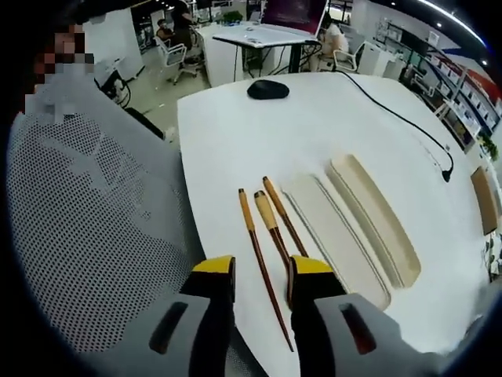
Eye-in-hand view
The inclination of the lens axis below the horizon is 61 degrees.
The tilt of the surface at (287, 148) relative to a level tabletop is 0 degrees.
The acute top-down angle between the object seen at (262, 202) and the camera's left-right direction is 69 degrees.
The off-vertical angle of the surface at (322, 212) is 90 degrees.
